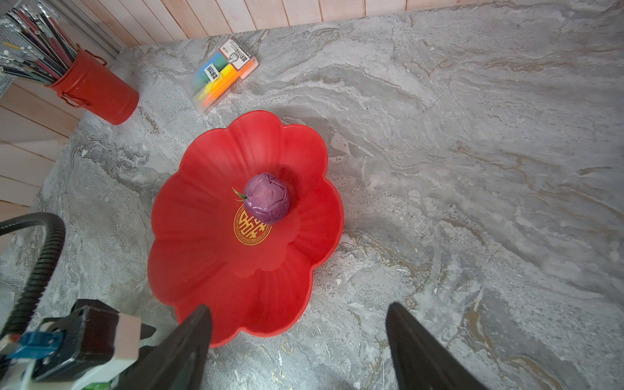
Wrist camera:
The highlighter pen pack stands two centimetres high.
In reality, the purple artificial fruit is five centimetres wide.
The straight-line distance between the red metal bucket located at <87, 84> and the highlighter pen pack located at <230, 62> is twenty-eight centimetres.
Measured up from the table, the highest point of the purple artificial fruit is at six centimetres.
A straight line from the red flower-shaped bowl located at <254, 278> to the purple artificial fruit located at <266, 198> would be ten centimetres long.
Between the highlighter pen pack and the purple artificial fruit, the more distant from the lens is the highlighter pen pack.
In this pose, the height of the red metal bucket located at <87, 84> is eleven centimetres.
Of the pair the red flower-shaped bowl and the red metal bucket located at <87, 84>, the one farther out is the red metal bucket.
